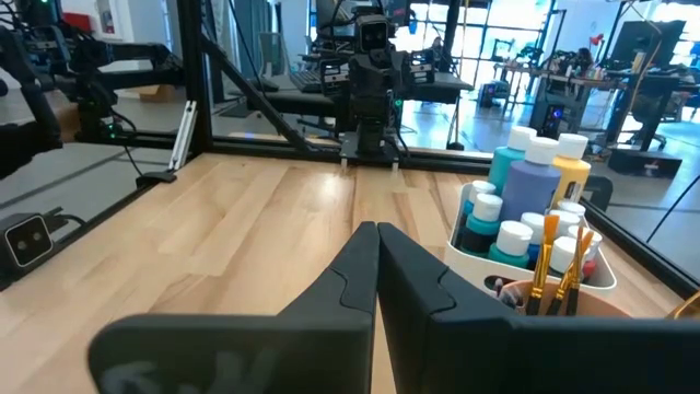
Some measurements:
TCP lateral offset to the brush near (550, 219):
99 mm right
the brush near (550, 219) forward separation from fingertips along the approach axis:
78 mm
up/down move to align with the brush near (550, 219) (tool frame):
21 mm down
